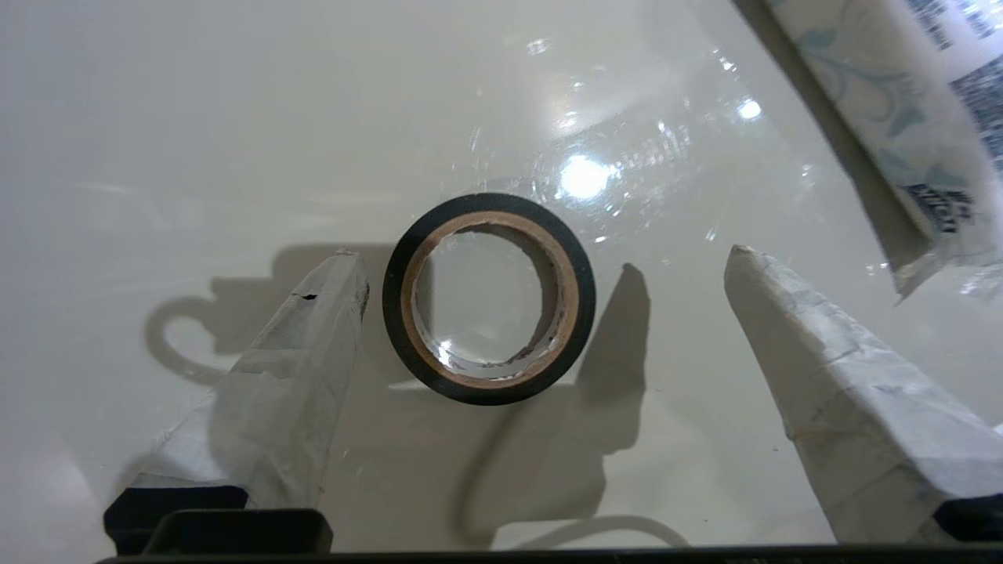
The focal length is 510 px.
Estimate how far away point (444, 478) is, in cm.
18.8
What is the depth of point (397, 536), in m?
0.189
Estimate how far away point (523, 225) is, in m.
0.168
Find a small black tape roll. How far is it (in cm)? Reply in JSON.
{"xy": [468, 390], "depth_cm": 16.8}
